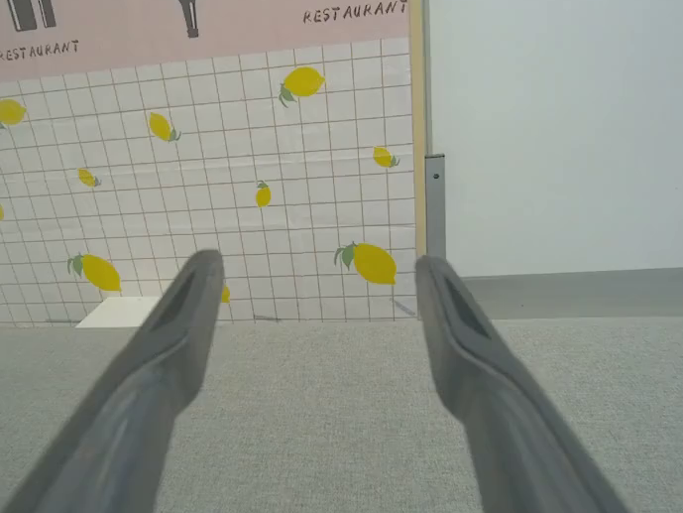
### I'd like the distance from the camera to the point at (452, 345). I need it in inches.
The point at (452, 345) has a depth from the camera of 3.4 in.

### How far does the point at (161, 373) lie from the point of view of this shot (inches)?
From the viewpoint of this photo, the point at (161, 373) is 3.2 in away.

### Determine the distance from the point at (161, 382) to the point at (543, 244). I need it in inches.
Measured point to point, the point at (161, 382) and the point at (543, 244) are 43.8 in apart.

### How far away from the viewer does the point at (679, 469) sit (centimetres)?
In this image, the depth of the point at (679, 469) is roughly 29.4 cm.

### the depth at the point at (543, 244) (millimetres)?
The camera sees the point at (543, 244) at a depth of 1092 mm.

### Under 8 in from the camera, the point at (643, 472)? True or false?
false

